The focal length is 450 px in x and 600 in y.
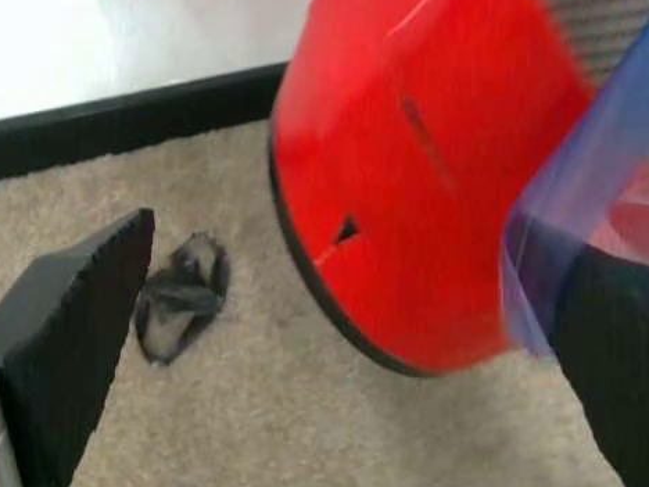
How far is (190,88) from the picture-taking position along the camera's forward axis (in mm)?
425

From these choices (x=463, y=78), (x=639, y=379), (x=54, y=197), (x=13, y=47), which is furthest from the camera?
(x=54, y=197)

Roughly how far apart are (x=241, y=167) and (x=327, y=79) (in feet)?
0.90

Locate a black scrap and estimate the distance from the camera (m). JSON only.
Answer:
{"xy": [180, 294], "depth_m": 0.386}

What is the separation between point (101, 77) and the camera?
38.2cm

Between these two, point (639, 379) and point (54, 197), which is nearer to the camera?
point (639, 379)

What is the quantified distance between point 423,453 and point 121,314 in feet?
1.05

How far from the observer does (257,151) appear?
1.541 ft

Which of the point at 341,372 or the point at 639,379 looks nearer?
the point at 639,379

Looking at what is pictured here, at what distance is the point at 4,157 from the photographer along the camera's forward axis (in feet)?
1.25

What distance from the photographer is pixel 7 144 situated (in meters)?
0.37

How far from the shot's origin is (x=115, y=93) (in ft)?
1.30

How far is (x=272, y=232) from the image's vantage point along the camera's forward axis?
436 millimetres

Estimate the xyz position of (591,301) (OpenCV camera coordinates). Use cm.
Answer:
(5.5, 0.9, 9.8)

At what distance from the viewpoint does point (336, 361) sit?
15.46 inches

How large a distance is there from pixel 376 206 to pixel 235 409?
8.69 inches

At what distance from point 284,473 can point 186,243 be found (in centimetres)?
17.5

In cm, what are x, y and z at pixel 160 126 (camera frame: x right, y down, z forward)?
(-16.3, -8.7, 43.3)
